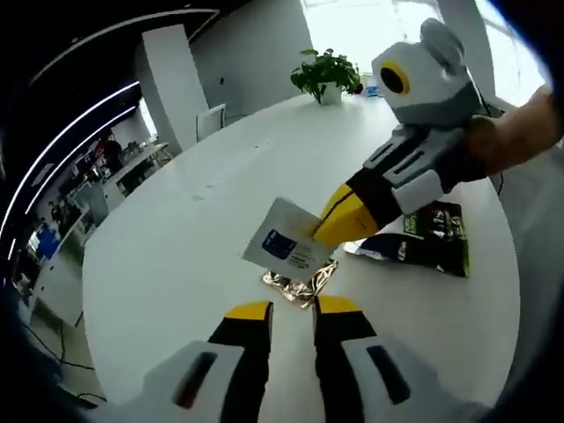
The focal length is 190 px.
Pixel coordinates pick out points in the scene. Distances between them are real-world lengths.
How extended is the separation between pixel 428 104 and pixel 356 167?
24.2cm

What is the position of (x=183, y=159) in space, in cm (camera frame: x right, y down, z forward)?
(-44.8, -22.2, 70.4)

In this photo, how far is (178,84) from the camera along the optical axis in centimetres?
185.3

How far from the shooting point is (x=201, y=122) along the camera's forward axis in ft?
3.067

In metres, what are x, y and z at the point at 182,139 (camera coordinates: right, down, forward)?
(-1.475, -1.016, 2.224)

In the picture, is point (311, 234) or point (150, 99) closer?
point (311, 234)

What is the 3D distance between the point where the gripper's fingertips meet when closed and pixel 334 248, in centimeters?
5.2

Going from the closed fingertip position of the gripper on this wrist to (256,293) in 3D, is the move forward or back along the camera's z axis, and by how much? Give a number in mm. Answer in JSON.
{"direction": "forward", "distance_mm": 59}

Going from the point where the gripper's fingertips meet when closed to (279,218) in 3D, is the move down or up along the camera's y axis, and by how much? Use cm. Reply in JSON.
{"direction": "up", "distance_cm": 4.5}

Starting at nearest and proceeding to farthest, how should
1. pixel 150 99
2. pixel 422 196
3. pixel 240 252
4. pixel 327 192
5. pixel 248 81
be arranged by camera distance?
pixel 422 196, pixel 240 252, pixel 327 192, pixel 150 99, pixel 248 81

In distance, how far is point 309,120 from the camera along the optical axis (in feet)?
2.122

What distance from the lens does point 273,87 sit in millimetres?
2343

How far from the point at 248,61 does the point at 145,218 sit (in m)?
2.909

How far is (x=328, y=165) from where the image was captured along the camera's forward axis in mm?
345

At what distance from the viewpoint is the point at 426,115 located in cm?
8.9

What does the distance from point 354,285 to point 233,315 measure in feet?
0.416

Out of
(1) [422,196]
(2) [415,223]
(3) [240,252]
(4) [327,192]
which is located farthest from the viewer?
(4) [327,192]

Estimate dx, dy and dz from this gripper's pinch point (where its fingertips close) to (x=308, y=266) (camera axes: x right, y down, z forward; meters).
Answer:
(0.022, -0.003, 0.028)

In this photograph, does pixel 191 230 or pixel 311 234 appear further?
pixel 191 230

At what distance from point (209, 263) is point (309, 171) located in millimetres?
237

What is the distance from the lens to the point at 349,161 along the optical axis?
13.35 inches

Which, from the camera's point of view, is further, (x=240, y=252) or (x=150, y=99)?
(x=150, y=99)

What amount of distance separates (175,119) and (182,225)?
8.320 feet

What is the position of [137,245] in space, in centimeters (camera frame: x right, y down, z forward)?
(-32.7, 7.6, 30.9)

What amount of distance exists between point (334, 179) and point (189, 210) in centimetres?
29.1

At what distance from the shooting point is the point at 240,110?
2864mm

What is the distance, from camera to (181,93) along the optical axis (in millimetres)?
1967
